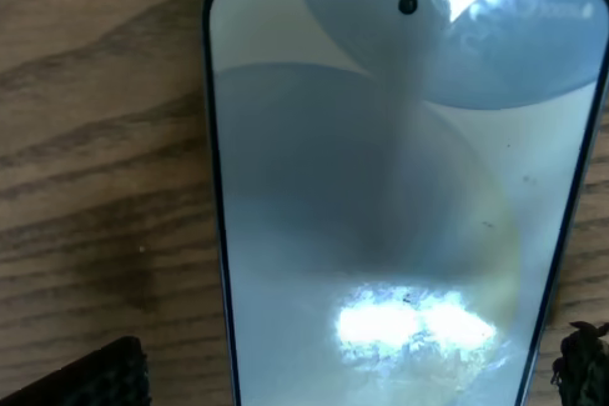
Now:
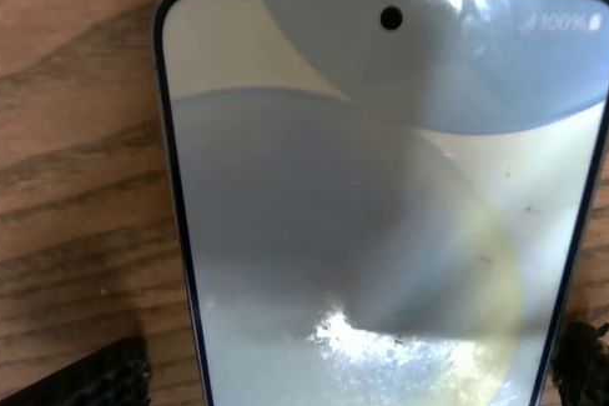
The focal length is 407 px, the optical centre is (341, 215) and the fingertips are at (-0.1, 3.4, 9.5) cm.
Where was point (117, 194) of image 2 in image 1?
[160, 159]
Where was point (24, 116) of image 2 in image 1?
[83, 88]
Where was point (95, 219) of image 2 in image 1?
[139, 182]
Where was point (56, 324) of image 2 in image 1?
[98, 278]
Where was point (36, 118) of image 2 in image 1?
[94, 89]
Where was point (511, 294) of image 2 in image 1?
[510, 258]
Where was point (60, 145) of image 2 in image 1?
[112, 114]
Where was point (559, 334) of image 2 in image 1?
[552, 304]
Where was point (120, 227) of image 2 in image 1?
[161, 190]
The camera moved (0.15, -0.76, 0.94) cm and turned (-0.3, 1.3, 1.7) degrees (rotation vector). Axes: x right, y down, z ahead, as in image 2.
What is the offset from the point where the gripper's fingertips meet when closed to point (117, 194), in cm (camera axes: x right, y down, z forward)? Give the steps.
Match in image 1: (160, 159)
Lens distortion: small
Without the rotation = (160, 159) rotated by (0.3, -1.3, -1.7) degrees = (147, 162)
Parallax in y = 162 − 194 = -32 px
Pixels from centre = 162 − 215 = -53 px
Depth = (focal length × move down − pixels from centre × move ahead) ÷ parallax = (407 × (-0.76) − (-53) × 0.94) ÷ (-32) = (-309.32 − (-49.82)) ÷ (-32) = -259.5 ÷ (-32) = 8.1 cm
Right of the camera = (x − centre x) × depth ÷ focal length = (117 − 341) × 8.1 ÷ 407 = -4.5 cm
Down from the camera = (y − centre y) × depth ÷ focal length = (194 − 215) × 8.1 ÷ 407 = -0.4 cm
Offset = (right, down, depth) − fingertips = (-4.5, -0.4, 8.1) − (-0.1, 3.4, 9.5) = (-4.4, -3.8, -1.4) cm
If I closed now, would that point be between the fingertips? no
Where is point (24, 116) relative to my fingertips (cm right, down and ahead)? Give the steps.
Match in image 1: (83, 88)
Lens distortion: small
Without the rotation = (83, 88) rotated by (0.3, -1.3, -1.7) degrees = (66, 92)
Parallax in x = 66 − 24 = 42 px
Pixels from centre = 66 − 341 = -275 px
Depth = (focal length × move right − pixels from centre × move ahead) ÷ parallax = (407 × 0.15 − (-275) × 0.94) ÷ 42 = (61.05 − (-258.5)) ÷ 42 = 319.55 ÷ 42 = 7.6 cm
Right of the camera = (x − centre x) × depth ÷ focal length = (24 − 341) × 7.6 ÷ 407 = -5.9 cm
Down from the camera = (y − centre y) × depth ÷ focal length = (116 − 215) × 7.6 ÷ 407 = -1.8 cm
Offset = (right, down, depth) − fingertips = (-5.9, -1.8, 7.6) − (-0.1, 3.4, 9.5) = (-5.8, -5.2, -1.9) cm
If I closed now, would that point be between the fingertips? no
